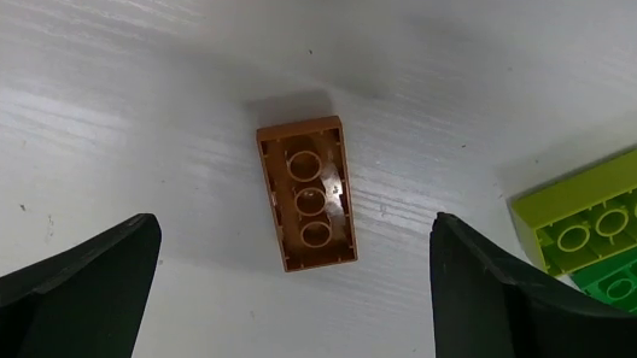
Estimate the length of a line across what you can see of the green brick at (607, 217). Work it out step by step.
Actual size ~ 3.8 cm
Edges: (588, 168), (621, 252)
Apparent size = sqrt((621 - 588)**2 + (252 - 168)**2) = 90 px
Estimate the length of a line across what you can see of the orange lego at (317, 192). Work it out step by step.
Actual size ~ 3.2 cm
Edges: (270, 201), (348, 187)
Apparent size = sqrt((348 - 270)**2 + (201 - 187)**2) = 79 px
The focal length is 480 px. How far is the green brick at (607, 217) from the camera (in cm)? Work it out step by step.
Depth = focal length * actual size / apparent size = 480 * 3.8 / 90 = 20.3 cm
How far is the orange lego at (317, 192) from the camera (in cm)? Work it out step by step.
Depth = focal length * actual size / apparent size = 480 * 3.2 / 79 = 19.4 cm
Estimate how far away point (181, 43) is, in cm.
16.5
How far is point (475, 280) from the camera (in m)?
0.101
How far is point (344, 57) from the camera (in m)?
0.172
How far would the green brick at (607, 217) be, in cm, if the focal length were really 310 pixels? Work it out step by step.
Depth = focal length * actual size / apparent size = 310 * 3.8 / 90 = 13.1 cm
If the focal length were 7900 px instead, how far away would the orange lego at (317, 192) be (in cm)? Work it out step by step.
Depth = focal length * actual size / apparent size = 7900 * 3.2 / 79 = 320.0 cm
